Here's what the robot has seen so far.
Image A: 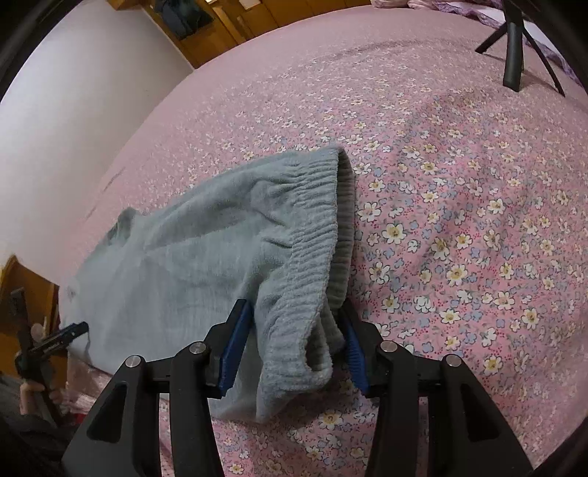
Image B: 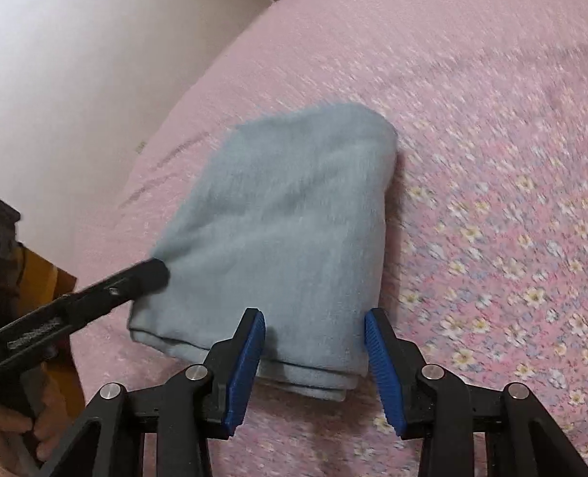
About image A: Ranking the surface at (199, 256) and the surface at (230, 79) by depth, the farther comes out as the surface at (230, 79).
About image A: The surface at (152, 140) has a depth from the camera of 39 centimeters.
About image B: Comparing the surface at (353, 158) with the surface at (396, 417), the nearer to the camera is the surface at (396, 417).
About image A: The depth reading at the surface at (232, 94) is 29 centimeters.
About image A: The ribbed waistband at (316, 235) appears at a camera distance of 10 centimeters.
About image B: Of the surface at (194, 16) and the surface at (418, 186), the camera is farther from the surface at (194, 16).
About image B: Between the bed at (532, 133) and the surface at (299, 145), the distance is 17 centimeters.
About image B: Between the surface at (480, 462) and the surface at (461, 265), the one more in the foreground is the surface at (480, 462).
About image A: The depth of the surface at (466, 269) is 9 centimeters.
